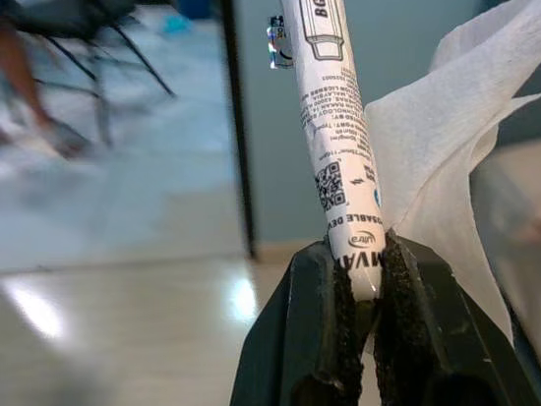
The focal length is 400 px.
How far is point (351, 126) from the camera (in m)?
0.100
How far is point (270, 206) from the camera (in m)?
0.911
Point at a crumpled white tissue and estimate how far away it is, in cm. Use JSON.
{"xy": [463, 151], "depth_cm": 11.5}
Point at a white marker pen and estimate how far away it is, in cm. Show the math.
Location: (330, 121)
Opposite edges: (308, 145), (366, 134)
Size in pixels = √((366 − 308)² + (145 − 134)²) = 59 px
Real size ≈ 1.5 cm
Distance = focal length × real size / size in pixels = 400 × 1.5 / 59 = 10.2 cm
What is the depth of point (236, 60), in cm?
71.2
